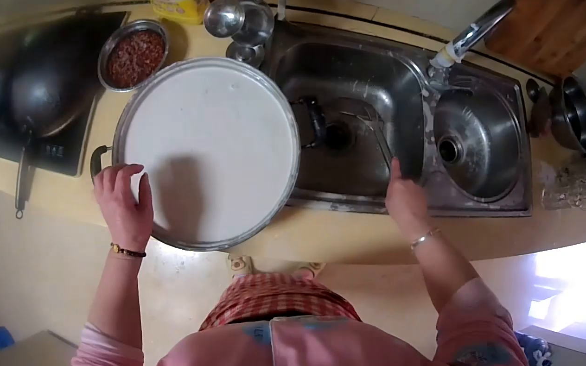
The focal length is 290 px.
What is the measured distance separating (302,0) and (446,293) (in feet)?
2.148

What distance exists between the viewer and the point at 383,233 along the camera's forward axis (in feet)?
1.878

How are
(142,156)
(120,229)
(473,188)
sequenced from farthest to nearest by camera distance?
1. (473,188)
2. (142,156)
3. (120,229)

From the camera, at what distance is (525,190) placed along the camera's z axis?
624 millimetres

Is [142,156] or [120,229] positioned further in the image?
[142,156]

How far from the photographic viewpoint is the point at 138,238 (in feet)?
1.123

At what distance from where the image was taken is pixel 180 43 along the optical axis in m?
0.576

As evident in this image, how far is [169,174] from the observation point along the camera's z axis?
0.475m

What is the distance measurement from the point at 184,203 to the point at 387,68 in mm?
596

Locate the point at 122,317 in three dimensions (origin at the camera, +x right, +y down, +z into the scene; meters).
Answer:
(-0.229, 0.187, 0.305)

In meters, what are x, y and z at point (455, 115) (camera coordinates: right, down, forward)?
(0.521, -0.207, 0.792)

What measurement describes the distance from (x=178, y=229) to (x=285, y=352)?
0.950 feet

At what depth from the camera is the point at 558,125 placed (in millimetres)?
575

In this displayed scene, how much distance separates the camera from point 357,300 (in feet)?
4.401

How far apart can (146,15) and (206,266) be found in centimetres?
108.4

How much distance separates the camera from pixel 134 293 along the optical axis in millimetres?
338

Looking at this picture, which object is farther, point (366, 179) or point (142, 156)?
point (366, 179)

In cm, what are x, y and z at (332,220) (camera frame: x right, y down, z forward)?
(7.7, 7.4, 55.8)

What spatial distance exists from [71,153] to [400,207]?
0.712m

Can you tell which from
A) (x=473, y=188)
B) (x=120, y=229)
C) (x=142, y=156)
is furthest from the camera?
(x=473, y=188)

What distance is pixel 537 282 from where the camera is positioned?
2.055 m

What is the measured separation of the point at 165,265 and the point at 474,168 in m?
1.398

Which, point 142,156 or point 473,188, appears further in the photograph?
point 473,188
